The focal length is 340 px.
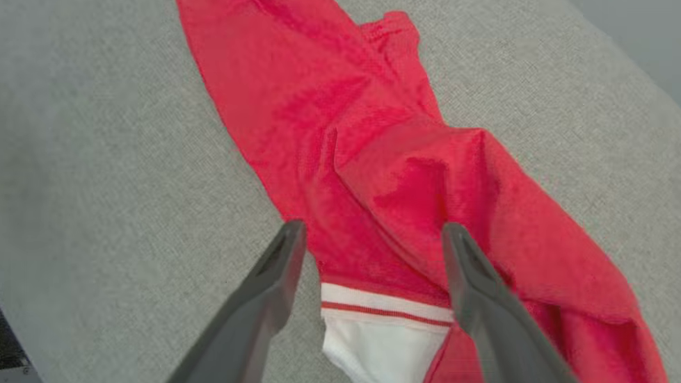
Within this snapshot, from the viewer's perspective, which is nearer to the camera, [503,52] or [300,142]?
[300,142]

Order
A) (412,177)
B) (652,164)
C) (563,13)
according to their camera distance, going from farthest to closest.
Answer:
1. (563,13)
2. (652,164)
3. (412,177)

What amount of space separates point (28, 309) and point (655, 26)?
0.667 m

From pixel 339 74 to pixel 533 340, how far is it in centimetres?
18.7

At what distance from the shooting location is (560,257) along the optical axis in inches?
5.04

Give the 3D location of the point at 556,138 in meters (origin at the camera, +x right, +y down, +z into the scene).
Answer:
(0.154, -0.038, 0.233)

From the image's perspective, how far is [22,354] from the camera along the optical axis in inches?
8.75

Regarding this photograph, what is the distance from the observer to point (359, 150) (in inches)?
7.69

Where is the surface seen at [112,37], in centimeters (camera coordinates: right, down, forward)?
(-16.9, -11.4, 25.8)

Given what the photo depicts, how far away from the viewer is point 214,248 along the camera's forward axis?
218 mm

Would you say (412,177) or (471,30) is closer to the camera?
(412,177)

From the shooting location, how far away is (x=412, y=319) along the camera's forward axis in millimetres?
171

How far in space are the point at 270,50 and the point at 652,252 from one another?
0.289 meters

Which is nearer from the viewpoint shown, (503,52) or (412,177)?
(412,177)

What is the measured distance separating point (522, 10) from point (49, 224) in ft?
1.270

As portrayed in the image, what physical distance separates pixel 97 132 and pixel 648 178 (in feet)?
1.293

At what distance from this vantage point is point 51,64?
0.258m

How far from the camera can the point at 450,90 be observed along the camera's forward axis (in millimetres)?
240

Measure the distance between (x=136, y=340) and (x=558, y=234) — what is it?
9.52 inches

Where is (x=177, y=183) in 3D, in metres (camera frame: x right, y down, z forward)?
(-0.107, -0.005, 0.229)

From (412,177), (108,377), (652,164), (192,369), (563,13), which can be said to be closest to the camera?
(192,369)

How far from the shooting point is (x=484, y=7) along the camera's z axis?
26.5 cm

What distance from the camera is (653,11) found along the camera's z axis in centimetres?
37.4
